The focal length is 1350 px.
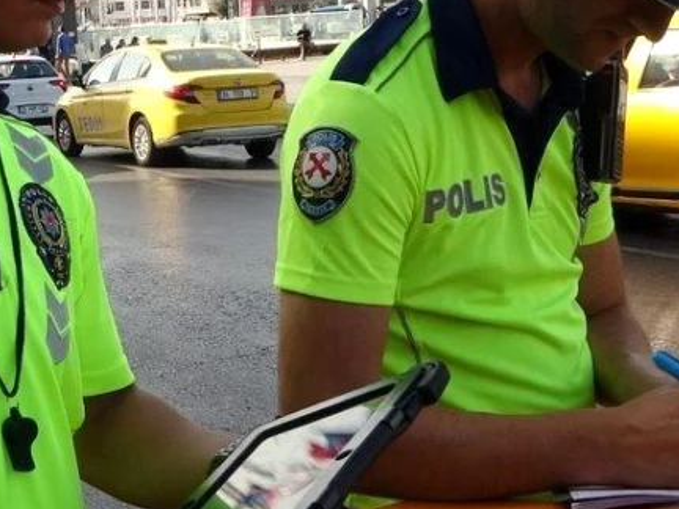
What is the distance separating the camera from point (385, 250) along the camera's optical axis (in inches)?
67.8

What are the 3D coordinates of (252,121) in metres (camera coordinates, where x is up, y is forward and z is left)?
(1.53, 15.50, 1.01)

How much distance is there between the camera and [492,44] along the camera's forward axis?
1.90m

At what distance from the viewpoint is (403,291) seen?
182 centimetres

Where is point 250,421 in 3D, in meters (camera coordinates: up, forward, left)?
(-0.69, 5.56, 0.37)

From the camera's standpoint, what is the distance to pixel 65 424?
148cm

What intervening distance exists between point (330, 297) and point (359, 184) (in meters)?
0.15

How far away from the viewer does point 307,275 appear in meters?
1.72

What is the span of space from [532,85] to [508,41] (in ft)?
0.34

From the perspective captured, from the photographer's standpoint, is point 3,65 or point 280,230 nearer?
point 280,230

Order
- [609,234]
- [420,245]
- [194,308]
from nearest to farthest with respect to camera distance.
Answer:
[420,245] → [609,234] → [194,308]

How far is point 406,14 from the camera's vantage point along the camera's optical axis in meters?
1.93

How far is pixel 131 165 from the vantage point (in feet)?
52.2

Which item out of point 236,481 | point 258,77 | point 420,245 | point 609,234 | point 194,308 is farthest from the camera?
point 258,77

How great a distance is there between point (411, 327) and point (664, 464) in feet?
1.23

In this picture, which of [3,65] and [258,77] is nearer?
[258,77]

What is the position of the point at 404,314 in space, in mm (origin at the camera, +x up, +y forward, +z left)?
(-81, 1837, -86)

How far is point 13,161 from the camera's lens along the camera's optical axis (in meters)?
1.55

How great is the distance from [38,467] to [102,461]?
32 cm

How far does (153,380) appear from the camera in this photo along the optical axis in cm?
629

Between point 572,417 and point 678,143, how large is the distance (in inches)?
292

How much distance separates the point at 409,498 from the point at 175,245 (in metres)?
8.40

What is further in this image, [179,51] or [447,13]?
[179,51]
